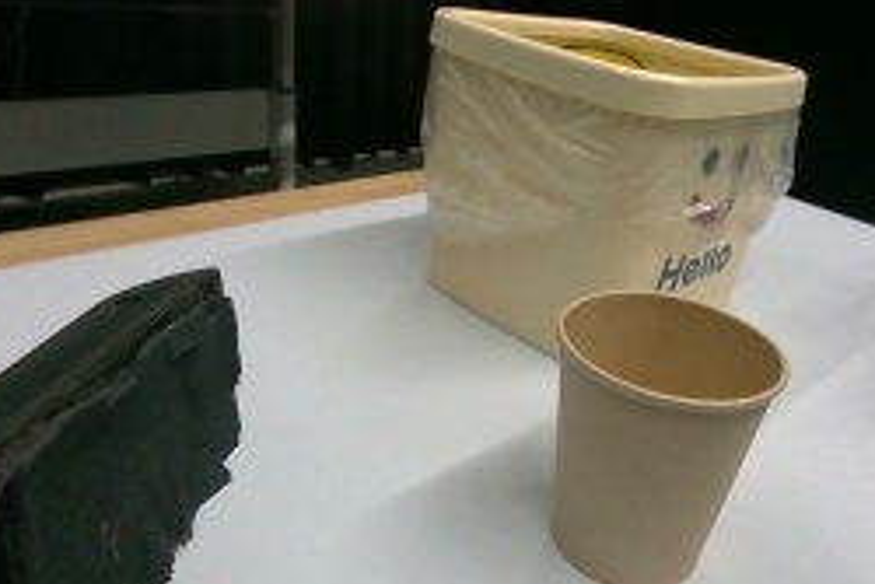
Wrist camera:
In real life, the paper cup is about 9.9 cm long.
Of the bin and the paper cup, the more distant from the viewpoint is the bin.
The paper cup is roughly 5.9 cm across.
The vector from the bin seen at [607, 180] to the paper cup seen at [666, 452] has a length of 14.9 cm.
